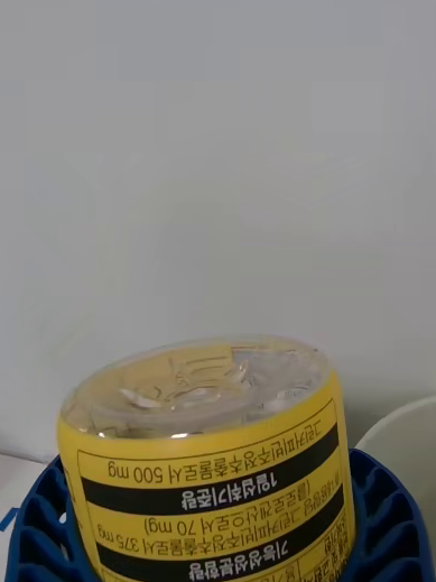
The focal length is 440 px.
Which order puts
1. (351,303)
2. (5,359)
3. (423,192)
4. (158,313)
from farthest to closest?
(5,359)
(158,313)
(351,303)
(423,192)

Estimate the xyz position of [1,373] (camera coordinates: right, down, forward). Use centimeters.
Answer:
(-30.1, 11.5, 60.6)

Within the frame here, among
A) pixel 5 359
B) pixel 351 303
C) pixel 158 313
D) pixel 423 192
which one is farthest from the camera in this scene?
pixel 5 359

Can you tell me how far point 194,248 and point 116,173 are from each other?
0.091 m

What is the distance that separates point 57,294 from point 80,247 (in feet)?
0.253

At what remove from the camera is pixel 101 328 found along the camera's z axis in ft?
1.560

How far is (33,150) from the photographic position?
385 mm

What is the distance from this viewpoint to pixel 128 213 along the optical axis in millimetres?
387

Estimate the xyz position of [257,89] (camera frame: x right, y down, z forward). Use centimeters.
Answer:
(2.6, -13.6, 29.9)

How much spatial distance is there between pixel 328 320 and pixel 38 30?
0.316 m

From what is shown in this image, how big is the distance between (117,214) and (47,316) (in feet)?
0.584

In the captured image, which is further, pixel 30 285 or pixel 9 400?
pixel 9 400

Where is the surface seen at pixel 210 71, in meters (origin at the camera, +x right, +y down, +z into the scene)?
(-0.005, -0.152, 0.307)

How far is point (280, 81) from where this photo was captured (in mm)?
289

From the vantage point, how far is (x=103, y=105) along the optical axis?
0.345m

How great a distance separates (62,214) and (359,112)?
0.894ft

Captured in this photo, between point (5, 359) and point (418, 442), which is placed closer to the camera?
point (418, 442)

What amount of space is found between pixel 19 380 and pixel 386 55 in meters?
0.568

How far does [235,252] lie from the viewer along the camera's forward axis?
1.206ft

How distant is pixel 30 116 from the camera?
368mm

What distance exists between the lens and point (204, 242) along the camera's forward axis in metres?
0.375

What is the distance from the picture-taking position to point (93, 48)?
12.76 inches

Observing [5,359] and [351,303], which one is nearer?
[351,303]
